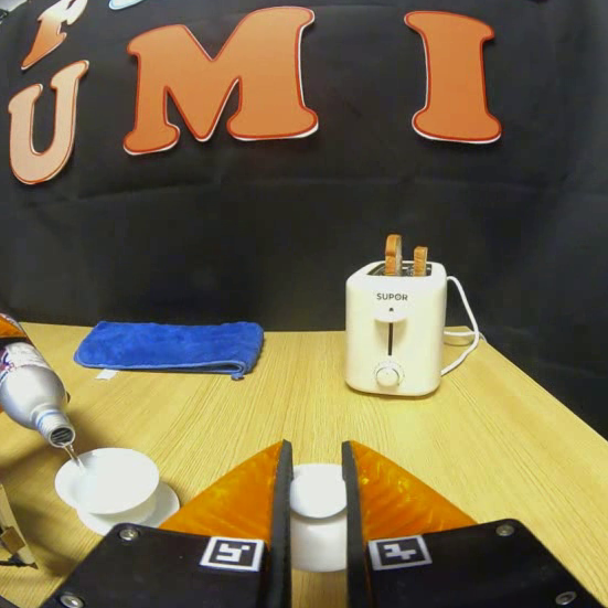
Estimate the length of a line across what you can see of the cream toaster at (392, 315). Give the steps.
Actual span ≈ 12.0 cm
Edges: (345, 310), (445, 321)
Span in the image = √((445 - 345)² + (321 - 310)²) = 101 px
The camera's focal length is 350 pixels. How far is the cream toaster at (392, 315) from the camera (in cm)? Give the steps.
Depth = focal length · actual span / span in the image = 350 · 12.0 / 101 = 41.6 cm
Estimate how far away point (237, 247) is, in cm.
62.6
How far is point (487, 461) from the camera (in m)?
0.261
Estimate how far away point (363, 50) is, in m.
0.457
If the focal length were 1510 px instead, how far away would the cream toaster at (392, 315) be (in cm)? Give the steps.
Depth = focal length · actual span / span in the image = 1510 · 12.0 / 101 = 179.4 cm
